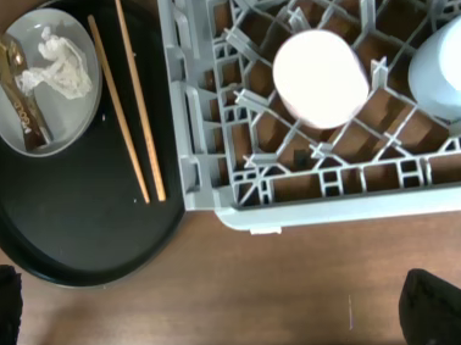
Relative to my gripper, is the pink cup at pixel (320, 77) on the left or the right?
right
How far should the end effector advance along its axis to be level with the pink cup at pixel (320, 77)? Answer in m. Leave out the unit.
0.205
